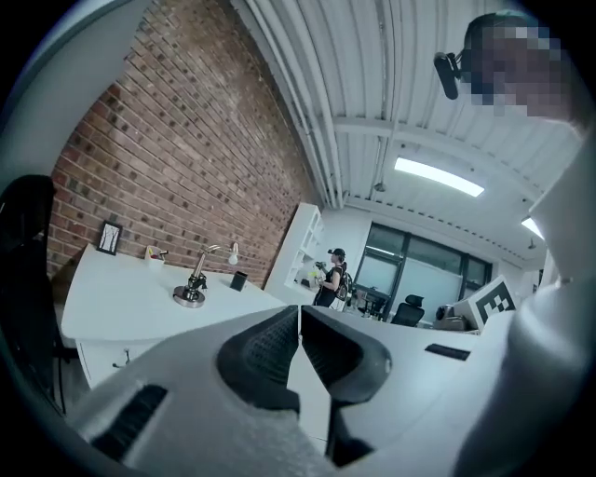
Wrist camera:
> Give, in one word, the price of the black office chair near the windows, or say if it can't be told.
Unknown
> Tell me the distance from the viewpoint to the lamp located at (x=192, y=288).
Somewhere near 0.51 metres.
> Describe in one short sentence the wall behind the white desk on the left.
It is a reddish-brown brick wall.
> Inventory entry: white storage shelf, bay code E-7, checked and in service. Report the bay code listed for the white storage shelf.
E-7
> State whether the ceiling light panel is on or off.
Switched on
